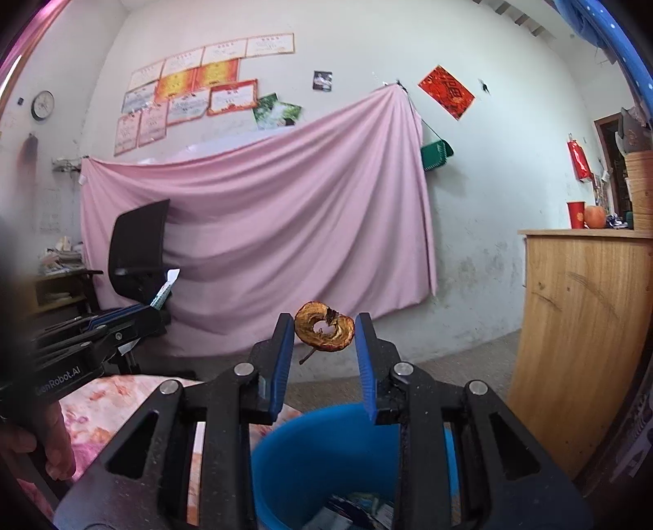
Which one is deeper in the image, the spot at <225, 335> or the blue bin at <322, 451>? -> The spot at <225, 335>
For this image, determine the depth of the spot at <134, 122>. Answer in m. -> ~0.99 m
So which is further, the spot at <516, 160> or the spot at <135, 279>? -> The spot at <516, 160>
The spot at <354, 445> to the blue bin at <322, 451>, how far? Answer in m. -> ~0.05 m
